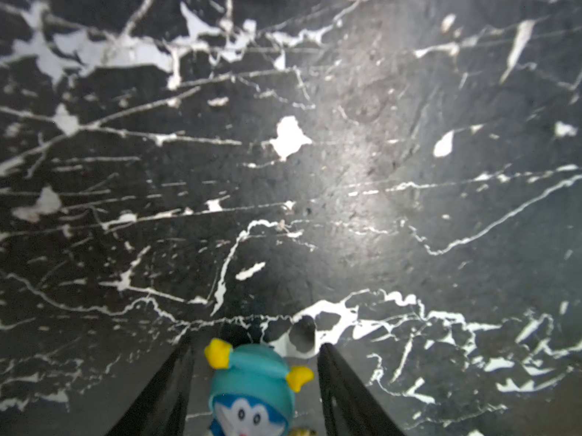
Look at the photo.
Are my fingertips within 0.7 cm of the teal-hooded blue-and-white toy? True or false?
False.
